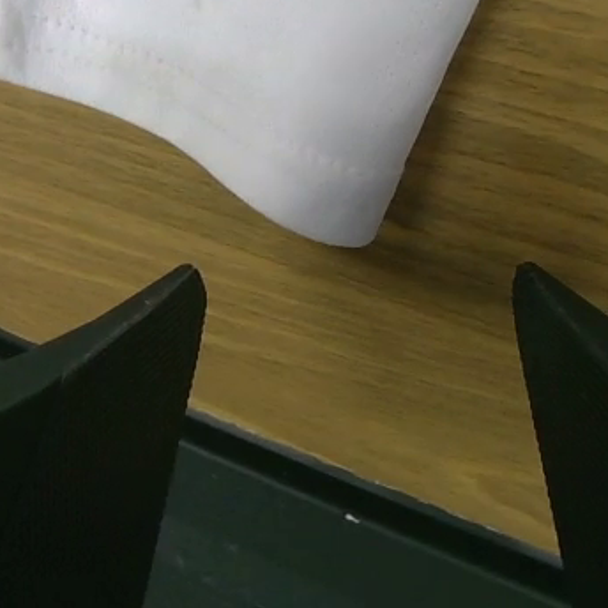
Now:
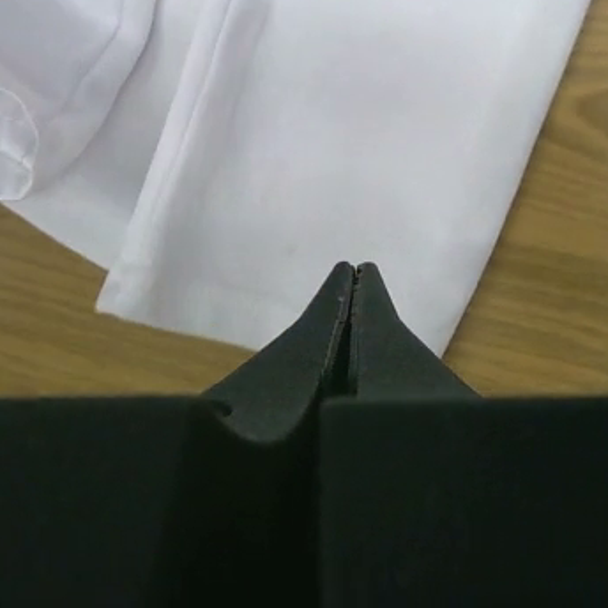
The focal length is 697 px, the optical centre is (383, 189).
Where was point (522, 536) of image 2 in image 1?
on the gripper
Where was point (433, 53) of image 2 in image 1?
out of view
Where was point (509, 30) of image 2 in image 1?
out of view
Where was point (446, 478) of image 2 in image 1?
on the gripper
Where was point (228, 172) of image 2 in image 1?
out of view
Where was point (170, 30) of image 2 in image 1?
out of view
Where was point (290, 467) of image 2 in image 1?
on the gripper
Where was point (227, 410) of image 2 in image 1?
on the gripper
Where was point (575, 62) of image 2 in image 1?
out of view
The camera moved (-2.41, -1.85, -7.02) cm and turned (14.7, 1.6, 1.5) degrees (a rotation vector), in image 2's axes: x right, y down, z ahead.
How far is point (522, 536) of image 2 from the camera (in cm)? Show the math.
In image 1: it moves with the camera, so can't triangulate
Depth: about 3.0 cm
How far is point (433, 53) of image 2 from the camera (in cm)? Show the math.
In image 1: out of view, so can't triangulate
Depth: about 20.6 cm
